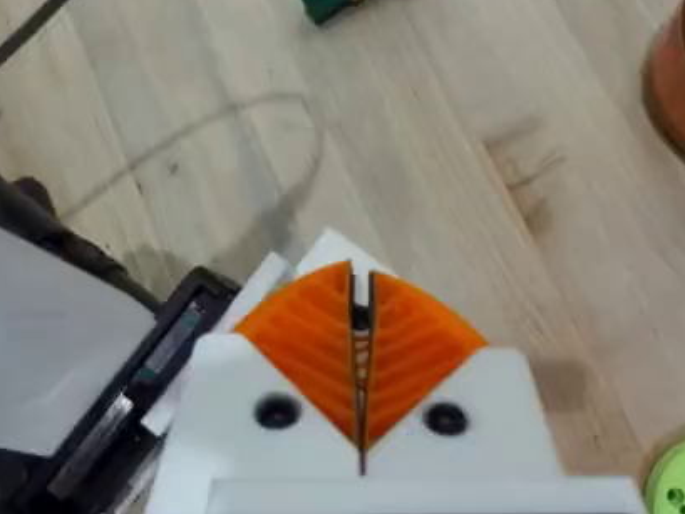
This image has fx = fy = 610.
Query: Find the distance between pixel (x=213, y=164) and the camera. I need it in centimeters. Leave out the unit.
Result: 42.5
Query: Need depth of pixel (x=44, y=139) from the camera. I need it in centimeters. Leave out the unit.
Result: 43.8
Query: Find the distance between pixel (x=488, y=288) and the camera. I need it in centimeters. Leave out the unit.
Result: 39.8
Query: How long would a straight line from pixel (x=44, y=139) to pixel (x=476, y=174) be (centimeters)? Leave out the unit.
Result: 30.5
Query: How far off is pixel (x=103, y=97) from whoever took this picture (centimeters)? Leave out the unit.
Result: 44.0
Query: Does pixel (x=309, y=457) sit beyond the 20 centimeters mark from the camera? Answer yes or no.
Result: no
